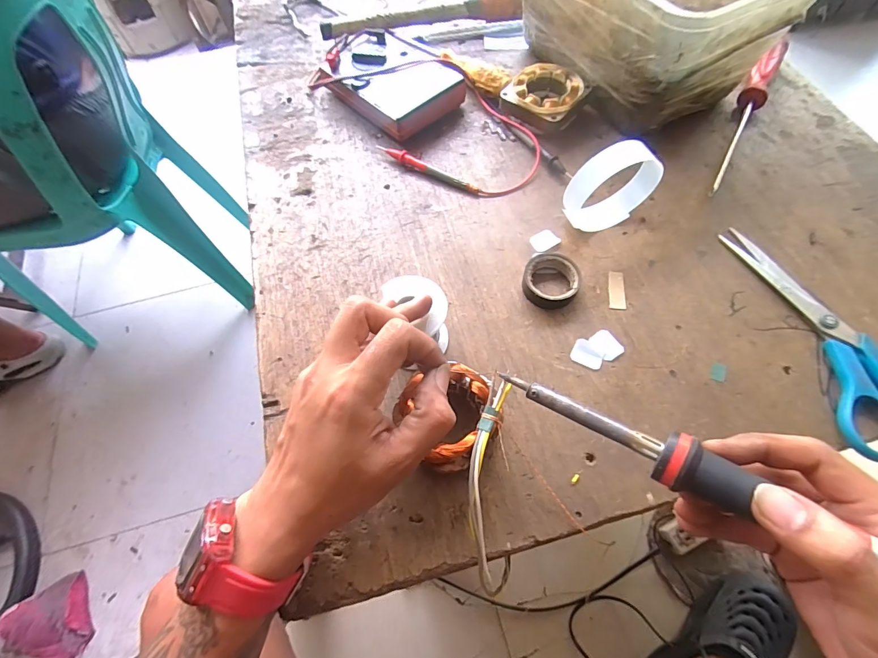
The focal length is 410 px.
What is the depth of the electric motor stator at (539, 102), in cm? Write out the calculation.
Edge pixels: (512, 78), (577, 114)
True size across the line of sight ≈ 8.0 cm
Size in pixels = sqrt((577 - 512)^2 + (114 - 78)^2) = 74 px
Distance from the camera = focal length * true size / size in pixels = 410 * 8.0 / 74 = 44.3 cm
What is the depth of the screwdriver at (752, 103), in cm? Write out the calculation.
Edge pixels: (788, 41), (710, 191)
True size across the line of sight ≈ 17.9 cm
Size in pixels = sqrt((788 - 710)^2 + (191 - 41)^2) = 169 px
Distance from the camera = focal length * true size / size in pixels = 410 * 17.9 / 169 = 43.4 cm
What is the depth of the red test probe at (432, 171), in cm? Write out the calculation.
Edge pixels: (380, 146), (476, 194)
True size across the line of sight ≈ 11.1 cm
Size in pixels = sqrt((476 - 380)^2 + (194 - 146)^2) = 107 px
Distance from the camera = focal length * true size / size in pixels = 410 * 11.1 / 107 = 42.5 cm
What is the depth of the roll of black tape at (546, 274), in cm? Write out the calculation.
Edge pixels: (522, 281), (581, 281)
True size across the line of sight ≈ 5.1 cm
Size in pixels = 581 - 522 = 59 px
Distance from the camera = focal length * true size / size in pixels = 410 * 5.1 / 59 = 35.4 cm
